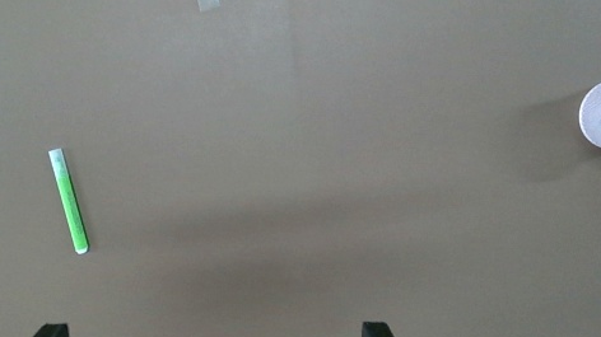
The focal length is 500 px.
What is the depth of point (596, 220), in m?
0.576
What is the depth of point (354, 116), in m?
0.576
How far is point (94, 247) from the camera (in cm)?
61.0
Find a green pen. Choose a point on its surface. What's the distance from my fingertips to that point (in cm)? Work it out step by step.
Where the fingertips would meet: pixel (217, 332), depth ≈ 16.4 cm
Green pen: pixel (56, 154), depth ≈ 59.5 cm
Forward = object depth - fingertip depth = 59.5 - 16.4 = 43.1 cm
Right of the fingertips ≈ -22.1 cm
Down from the fingertips ≈ -5.3 cm
Total distance = √(forward² + right² + down²) = √(43.1² + (-22.1)² + (-5.3)²) = 48.7 cm
